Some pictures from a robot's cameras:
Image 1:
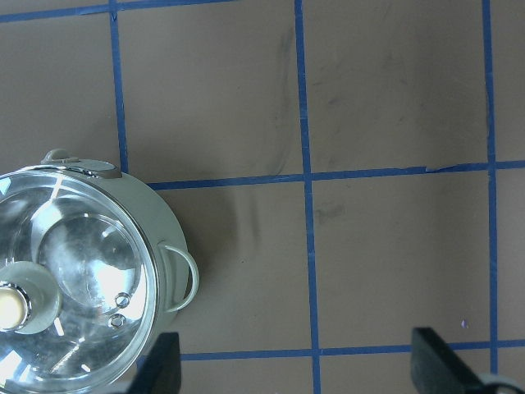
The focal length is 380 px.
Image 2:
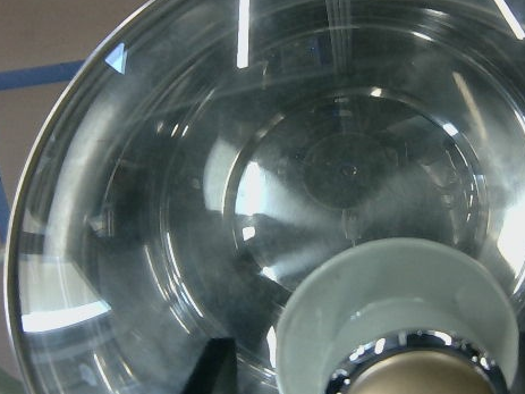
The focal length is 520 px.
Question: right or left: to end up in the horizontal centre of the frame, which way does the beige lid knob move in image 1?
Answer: Right.

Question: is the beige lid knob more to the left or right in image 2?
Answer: Right.

